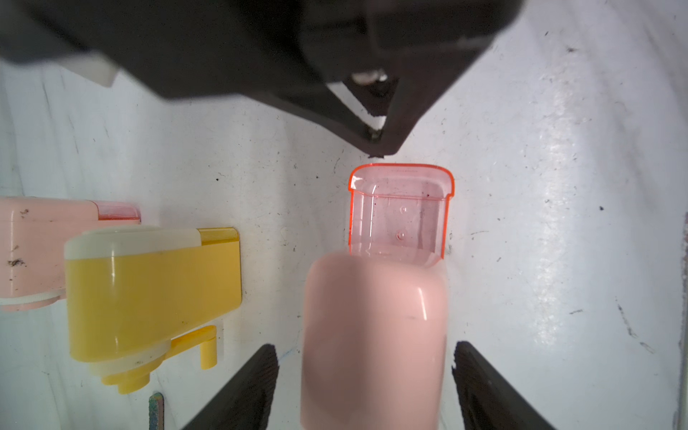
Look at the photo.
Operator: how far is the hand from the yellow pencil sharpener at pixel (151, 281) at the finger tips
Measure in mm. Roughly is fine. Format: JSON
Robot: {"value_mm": 119}
